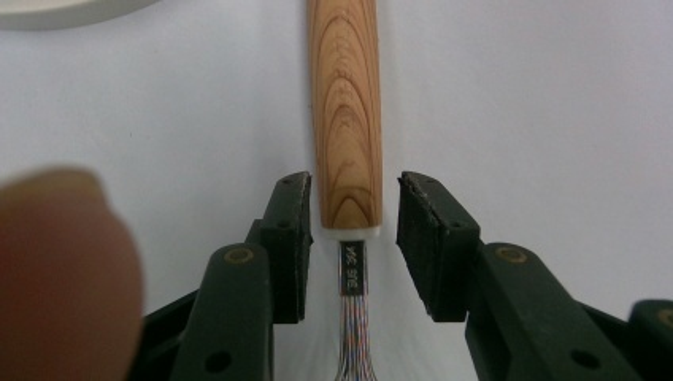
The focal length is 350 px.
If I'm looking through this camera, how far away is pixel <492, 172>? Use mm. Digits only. 136
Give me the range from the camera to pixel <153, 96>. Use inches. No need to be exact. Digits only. 5
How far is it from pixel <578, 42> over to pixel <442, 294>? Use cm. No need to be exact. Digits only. 12
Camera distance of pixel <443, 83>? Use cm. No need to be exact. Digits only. 13
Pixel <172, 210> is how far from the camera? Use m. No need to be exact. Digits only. 0.13
